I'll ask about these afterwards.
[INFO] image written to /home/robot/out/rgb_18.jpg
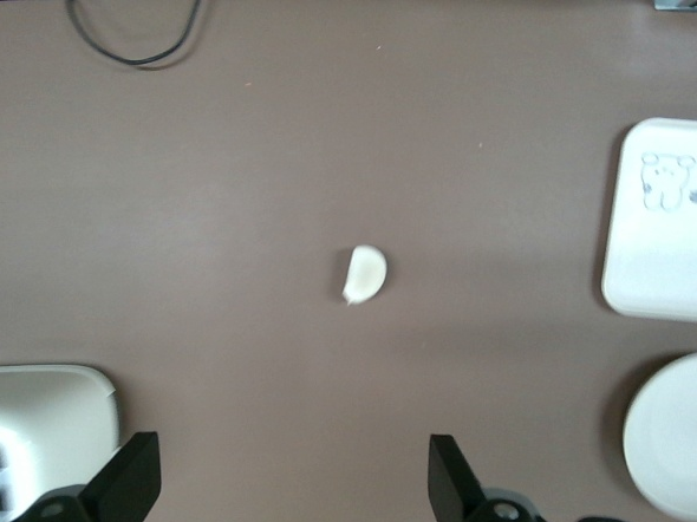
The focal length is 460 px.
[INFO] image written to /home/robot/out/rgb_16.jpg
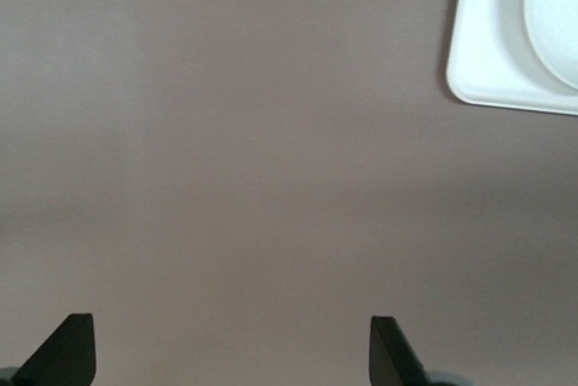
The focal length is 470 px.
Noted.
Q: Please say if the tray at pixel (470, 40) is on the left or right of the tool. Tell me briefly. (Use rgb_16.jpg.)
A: Right, judging by the image.
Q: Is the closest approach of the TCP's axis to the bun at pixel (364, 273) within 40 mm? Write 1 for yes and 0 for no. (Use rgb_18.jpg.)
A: 0
